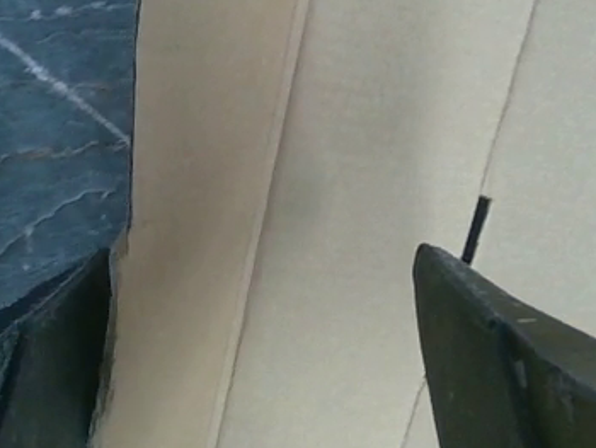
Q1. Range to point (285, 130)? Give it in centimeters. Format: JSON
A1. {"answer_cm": 16.8}

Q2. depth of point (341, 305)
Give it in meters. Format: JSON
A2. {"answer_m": 0.187}

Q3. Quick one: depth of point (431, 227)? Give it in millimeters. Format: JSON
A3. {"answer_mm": 182}

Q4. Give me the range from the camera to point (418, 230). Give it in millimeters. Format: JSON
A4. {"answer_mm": 182}

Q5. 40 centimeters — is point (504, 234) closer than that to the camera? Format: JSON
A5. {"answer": true}

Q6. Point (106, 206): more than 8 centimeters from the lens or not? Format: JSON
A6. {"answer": true}

